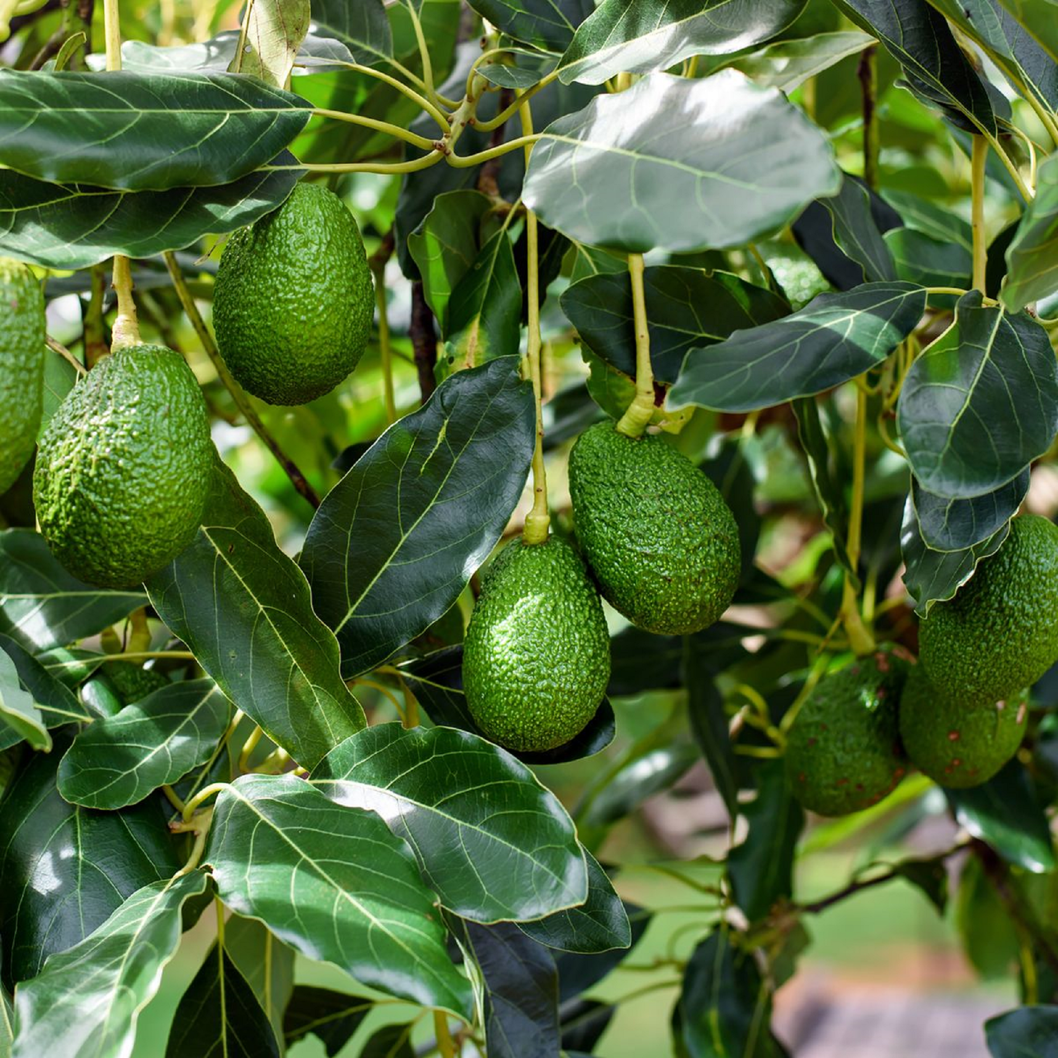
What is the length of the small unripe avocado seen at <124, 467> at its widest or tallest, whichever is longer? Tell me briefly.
It comes to about 9.4 cm.
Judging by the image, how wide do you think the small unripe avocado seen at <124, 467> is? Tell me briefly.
I'd say 6.7 cm.
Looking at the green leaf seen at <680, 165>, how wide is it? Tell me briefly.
Somewhere near 6.2 cm.
